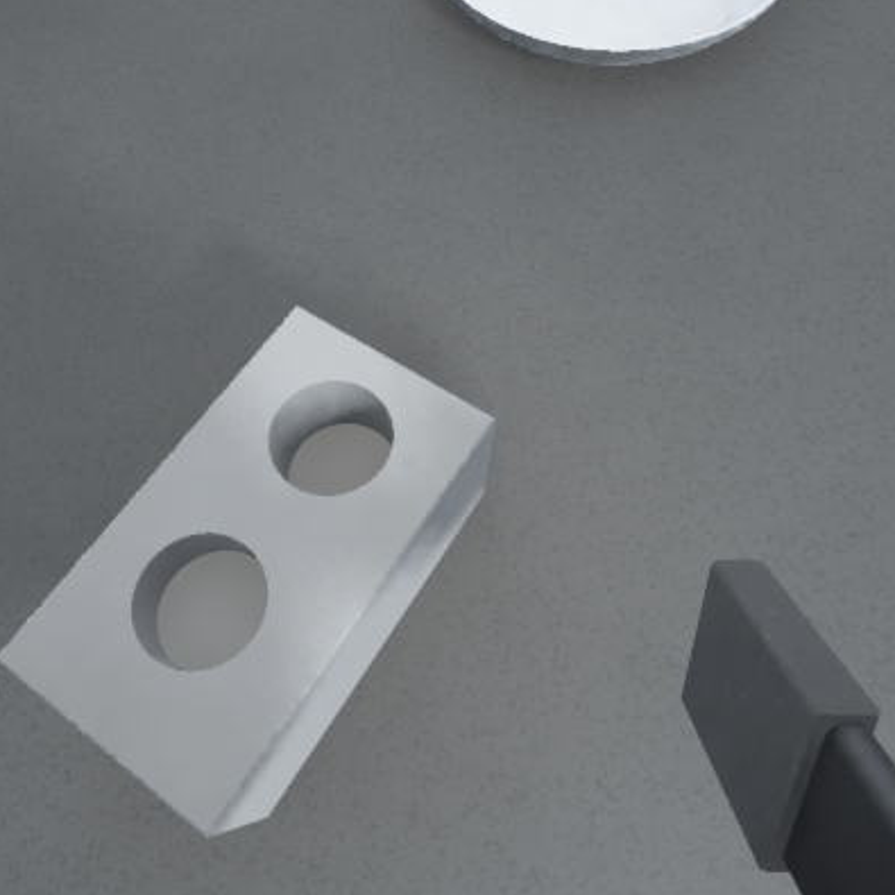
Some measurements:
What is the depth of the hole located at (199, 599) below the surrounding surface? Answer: 12 millimeters
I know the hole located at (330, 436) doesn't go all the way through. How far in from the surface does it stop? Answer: 20 millimeters
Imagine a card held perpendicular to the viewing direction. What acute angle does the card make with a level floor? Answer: 23°
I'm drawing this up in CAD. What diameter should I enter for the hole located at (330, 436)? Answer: 24 millimeters
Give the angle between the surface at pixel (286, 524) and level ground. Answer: 0°
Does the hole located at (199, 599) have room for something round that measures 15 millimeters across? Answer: yes
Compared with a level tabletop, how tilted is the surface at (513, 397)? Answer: 0°
